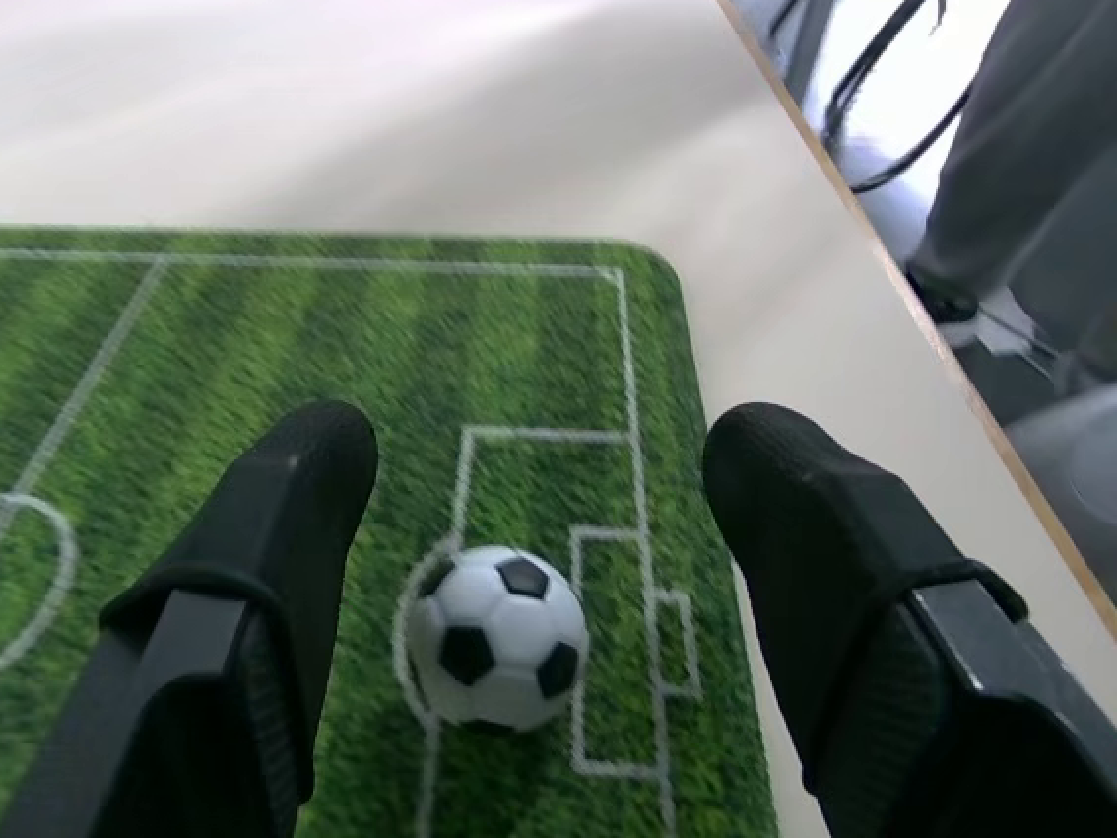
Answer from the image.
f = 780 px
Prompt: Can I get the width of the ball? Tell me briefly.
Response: The ball: about 2.4 cm.

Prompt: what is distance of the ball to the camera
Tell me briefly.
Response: Roughly 9.9 cm.

